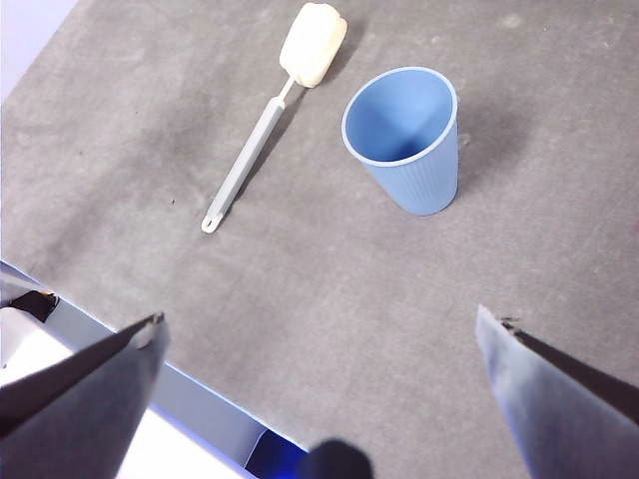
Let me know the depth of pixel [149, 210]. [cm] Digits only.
53.0
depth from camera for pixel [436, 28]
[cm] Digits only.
47.7
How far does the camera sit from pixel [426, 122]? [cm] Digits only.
36.8
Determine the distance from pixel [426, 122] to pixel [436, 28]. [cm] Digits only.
17.1
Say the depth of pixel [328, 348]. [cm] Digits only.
38.1
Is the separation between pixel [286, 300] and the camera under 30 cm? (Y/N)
N
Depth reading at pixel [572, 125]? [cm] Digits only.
37.9
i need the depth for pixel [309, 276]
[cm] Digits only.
41.6
